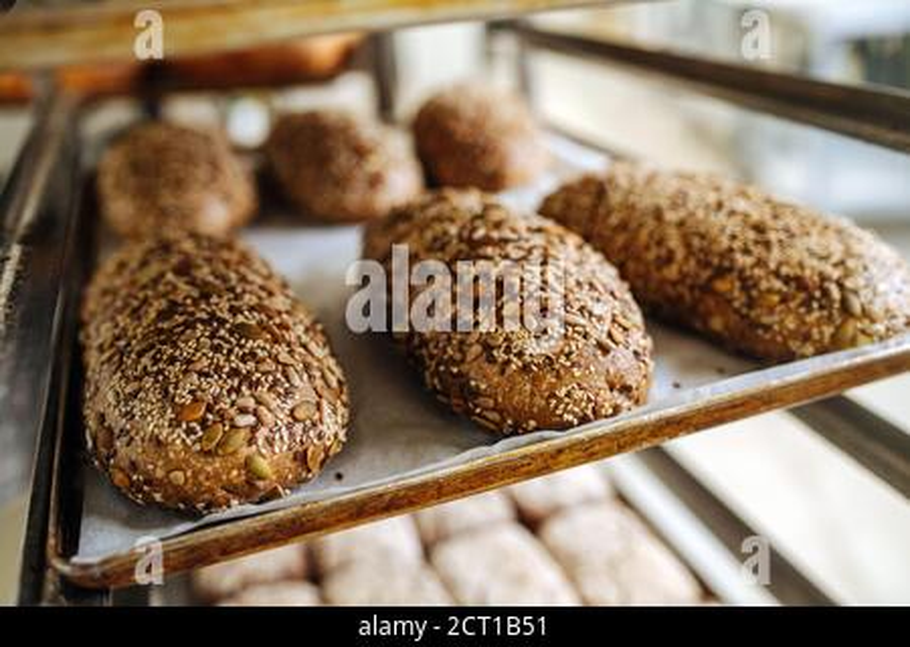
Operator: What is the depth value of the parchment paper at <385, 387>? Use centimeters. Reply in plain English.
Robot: The range from the camera to the parchment paper at <385, 387> is 70.2cm.
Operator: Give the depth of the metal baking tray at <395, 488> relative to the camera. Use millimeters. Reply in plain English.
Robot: The distance between the lens and the metal baking tray at <395, 488> is 581mm.
